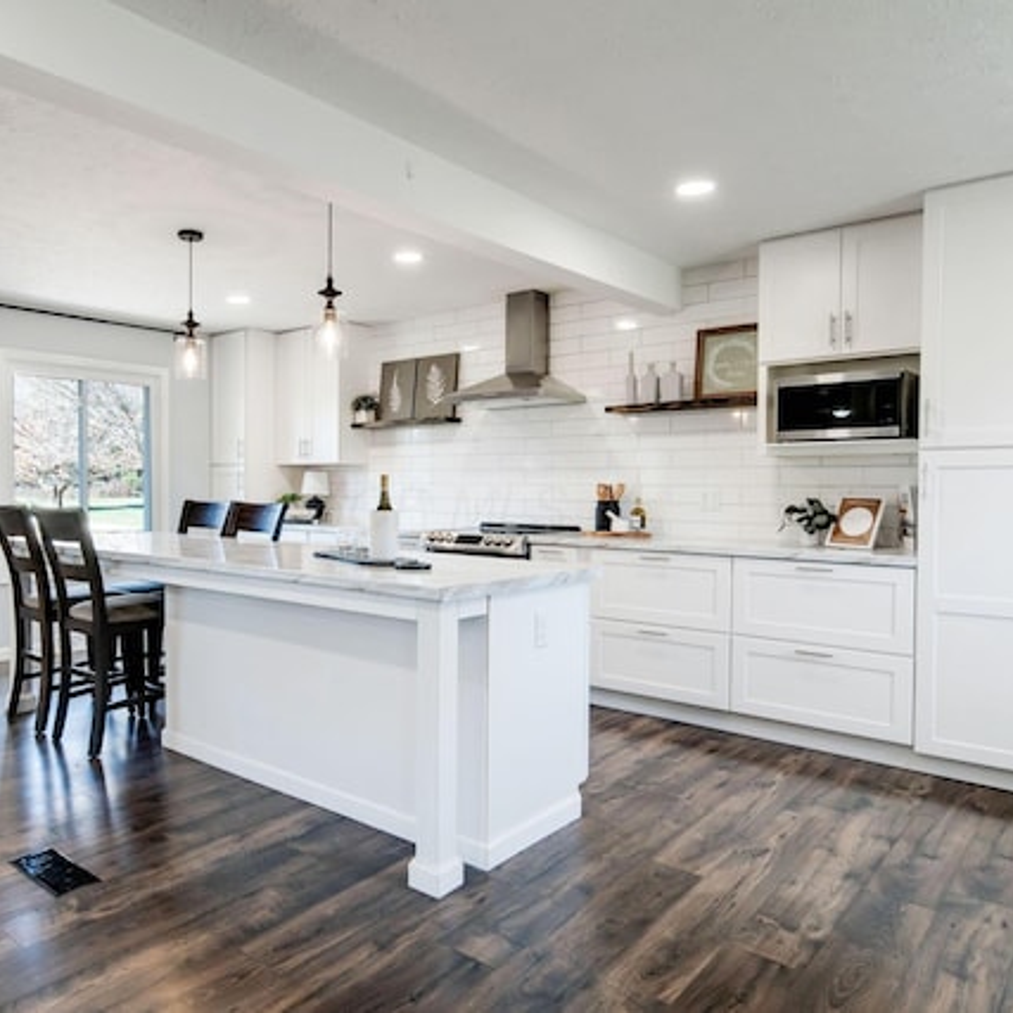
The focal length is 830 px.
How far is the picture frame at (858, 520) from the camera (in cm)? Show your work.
Opposite edges: (826, 544), (882, 500)
True span ≈ 33.7 cm
Span in pixels = √((882 − 826)² + (544 − 500)²) = 71 px
Depth = focal length × true span / span in pixels = 830 × 33.7 / 71 = 394.0 cm
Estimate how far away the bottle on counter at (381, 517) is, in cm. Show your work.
Opposite edges: (383, 473), (383, 561)
True span ≈ 31.3 cm
Span in pixels = 561 − 473 = 88 px
Depth = focal length × true span / span in pixels = 830 × 31.3 / 88 = 295.2 cm
